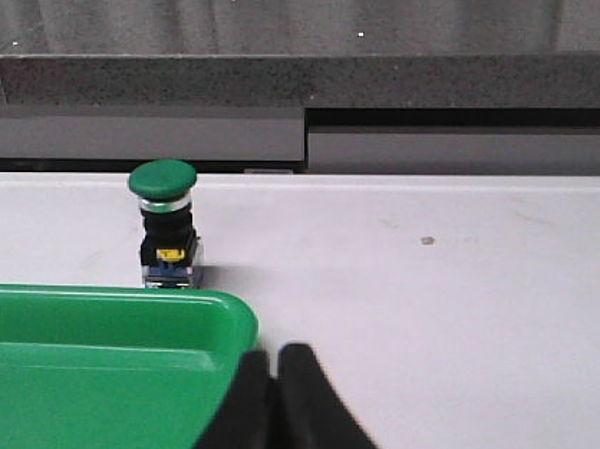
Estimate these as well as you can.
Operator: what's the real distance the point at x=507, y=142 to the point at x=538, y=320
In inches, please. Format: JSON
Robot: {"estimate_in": 7.1}
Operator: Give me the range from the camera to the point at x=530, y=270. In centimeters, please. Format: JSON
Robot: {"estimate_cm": 44.0}
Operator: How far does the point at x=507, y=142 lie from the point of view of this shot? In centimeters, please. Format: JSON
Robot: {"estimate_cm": 53.7}
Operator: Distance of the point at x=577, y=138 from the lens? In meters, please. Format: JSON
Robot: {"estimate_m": 0.533}
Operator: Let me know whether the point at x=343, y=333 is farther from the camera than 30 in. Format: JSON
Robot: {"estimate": false}
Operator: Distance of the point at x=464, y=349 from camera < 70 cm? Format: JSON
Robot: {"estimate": true}
